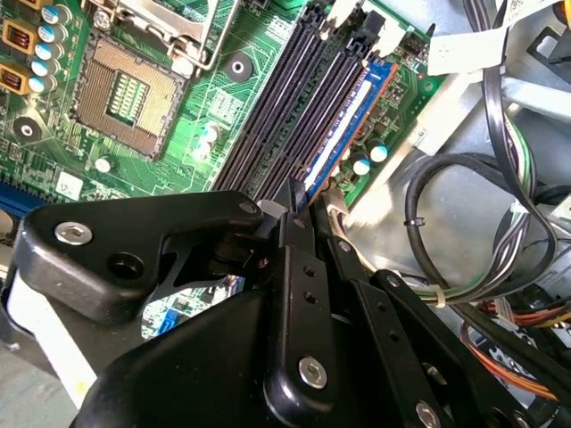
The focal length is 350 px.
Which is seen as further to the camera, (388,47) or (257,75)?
(257,75)

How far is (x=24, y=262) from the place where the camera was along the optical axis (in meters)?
0.064

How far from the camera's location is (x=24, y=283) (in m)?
0.067

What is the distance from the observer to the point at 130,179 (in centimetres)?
17.8

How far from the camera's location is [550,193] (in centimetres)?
16.2

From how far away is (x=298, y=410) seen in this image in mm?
57

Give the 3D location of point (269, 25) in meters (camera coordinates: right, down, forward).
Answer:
(-0.006, -0.077, 0.144)

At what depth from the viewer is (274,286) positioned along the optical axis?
0.284 feet

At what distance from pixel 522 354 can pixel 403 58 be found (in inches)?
5.46

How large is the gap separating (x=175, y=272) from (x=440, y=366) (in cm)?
7.5

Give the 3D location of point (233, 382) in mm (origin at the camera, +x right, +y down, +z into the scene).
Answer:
(-9, 30, 62)

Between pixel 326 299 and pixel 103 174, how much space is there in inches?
5.64

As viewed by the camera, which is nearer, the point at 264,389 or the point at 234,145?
the point at 264,389

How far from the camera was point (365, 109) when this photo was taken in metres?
0.142

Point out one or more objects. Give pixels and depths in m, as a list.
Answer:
- ram [343,129]: 0.147 m
- empty processor socket [126,93]: 0.157 m

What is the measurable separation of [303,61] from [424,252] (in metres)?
0.109

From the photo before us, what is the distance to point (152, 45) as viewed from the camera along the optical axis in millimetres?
147
